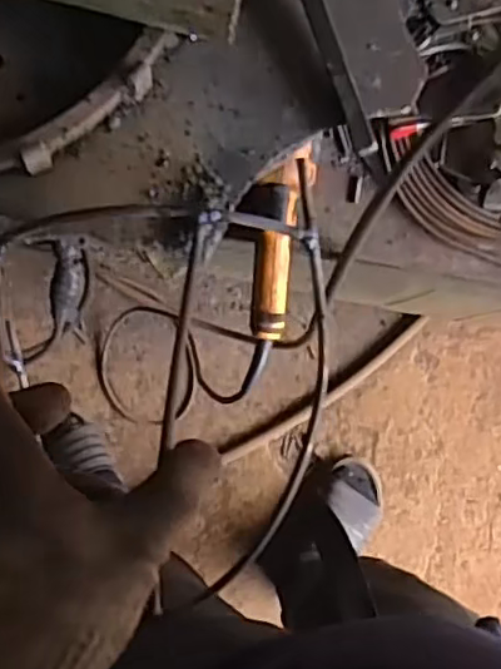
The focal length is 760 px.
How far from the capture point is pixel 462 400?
48.56 inches

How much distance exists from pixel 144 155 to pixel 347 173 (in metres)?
0.368

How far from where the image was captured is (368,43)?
1.279 feet

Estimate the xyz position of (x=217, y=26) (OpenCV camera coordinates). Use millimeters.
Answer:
(-14, -136, 355)

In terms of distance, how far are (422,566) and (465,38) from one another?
83.0 centimetres

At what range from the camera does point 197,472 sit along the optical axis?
0.333 m

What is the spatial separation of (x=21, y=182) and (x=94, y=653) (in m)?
0.223

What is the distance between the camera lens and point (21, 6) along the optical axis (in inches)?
14.95

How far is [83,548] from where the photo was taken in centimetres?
30.0

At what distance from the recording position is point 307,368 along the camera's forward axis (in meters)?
1.227

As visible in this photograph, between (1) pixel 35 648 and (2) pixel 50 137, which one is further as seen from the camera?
(2) pixel 50 137

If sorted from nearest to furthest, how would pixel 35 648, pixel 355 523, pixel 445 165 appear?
pixel 35 648, pixel 445 165, pixel 355 523

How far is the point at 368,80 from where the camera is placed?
387 millimetres

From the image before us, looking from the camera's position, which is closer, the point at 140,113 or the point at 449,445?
the point at 140,113

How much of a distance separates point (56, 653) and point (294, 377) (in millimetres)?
963

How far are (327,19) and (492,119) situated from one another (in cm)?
36.2

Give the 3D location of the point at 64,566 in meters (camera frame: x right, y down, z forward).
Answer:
(-0.073, 0.091, 0.295)

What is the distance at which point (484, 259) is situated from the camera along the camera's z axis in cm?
70.9

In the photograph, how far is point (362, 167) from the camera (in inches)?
27.95

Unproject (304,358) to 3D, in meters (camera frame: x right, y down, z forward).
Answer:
(0.089, 0.042, 1.233)

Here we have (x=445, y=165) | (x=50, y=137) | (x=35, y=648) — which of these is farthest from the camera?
(x=445, y=165)

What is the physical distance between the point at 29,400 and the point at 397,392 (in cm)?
92.5
